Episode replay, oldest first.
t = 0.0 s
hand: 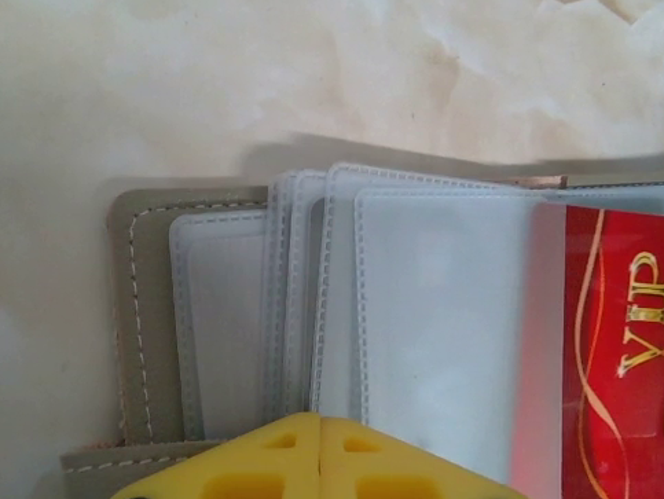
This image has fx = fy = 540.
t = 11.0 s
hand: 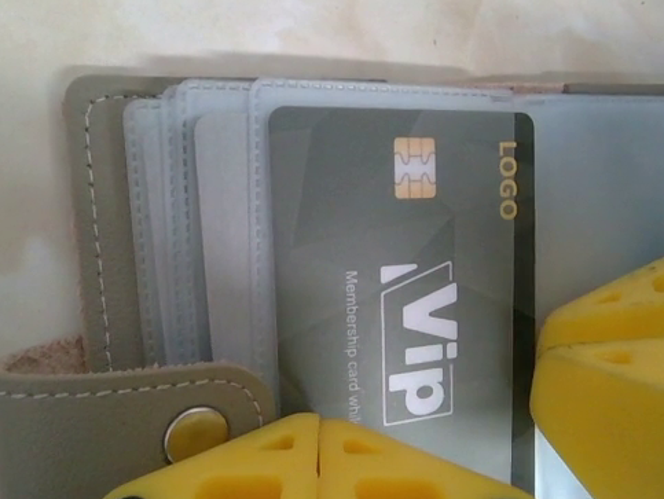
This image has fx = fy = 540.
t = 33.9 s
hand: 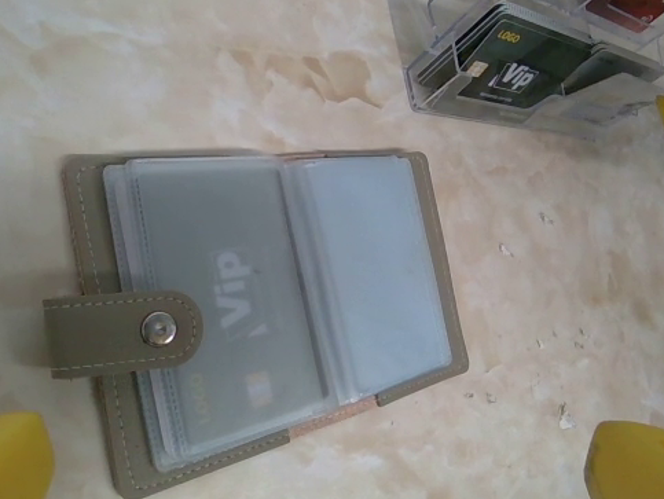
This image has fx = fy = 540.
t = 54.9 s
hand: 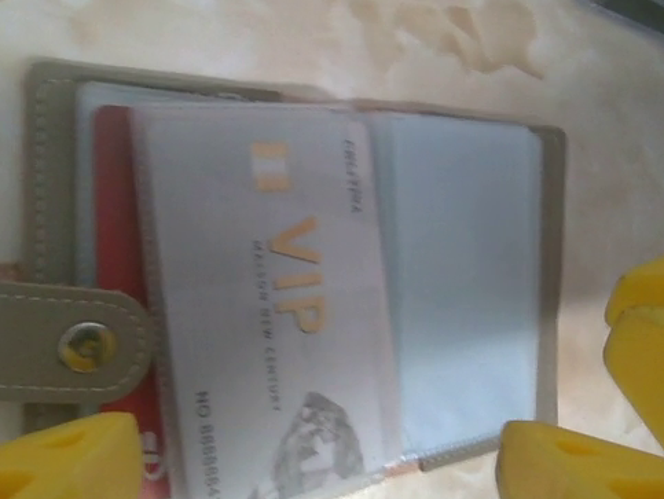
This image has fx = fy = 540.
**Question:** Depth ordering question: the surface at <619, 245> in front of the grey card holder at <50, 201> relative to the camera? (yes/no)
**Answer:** no

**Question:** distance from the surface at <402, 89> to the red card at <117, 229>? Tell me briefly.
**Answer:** 92 mm or so.

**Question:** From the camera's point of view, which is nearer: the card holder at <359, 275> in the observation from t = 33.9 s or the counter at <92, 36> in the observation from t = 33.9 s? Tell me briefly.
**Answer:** The counter, it seems.

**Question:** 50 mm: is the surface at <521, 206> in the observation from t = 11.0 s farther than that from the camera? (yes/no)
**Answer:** yes

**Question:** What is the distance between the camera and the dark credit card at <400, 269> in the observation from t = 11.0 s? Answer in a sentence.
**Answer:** I'd say 97 mm.

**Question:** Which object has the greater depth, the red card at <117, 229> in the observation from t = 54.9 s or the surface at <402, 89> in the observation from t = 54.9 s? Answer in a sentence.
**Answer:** The surface at <402, 89> in the observation from t = 54.9 s is deeper.

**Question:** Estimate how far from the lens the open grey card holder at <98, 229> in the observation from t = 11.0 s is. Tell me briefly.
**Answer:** Around 89 mm.

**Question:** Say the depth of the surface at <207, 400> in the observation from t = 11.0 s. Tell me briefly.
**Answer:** Looks like 80 mm.

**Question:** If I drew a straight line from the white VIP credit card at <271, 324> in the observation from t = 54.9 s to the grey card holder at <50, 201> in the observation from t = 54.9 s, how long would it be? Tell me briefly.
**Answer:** Straight line: 55 mm.

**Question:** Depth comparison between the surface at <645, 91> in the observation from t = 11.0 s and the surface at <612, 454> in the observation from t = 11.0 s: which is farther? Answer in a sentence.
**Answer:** That's the surface at <645, 91> in the observation from t = 11.0 s.

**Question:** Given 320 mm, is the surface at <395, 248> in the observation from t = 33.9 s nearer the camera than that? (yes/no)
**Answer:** yes

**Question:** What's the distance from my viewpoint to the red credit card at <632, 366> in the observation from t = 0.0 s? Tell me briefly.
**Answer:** Somewhere near 127 mm.

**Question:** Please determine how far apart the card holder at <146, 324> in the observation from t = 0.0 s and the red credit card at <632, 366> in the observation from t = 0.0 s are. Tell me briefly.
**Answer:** Best guess: 109 mm.

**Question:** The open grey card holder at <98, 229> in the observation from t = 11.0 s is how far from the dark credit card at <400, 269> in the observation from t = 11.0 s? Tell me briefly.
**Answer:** About 53 mm, straight-line.

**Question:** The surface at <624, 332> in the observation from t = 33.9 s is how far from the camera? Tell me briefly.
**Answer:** 357 mm, roughly.

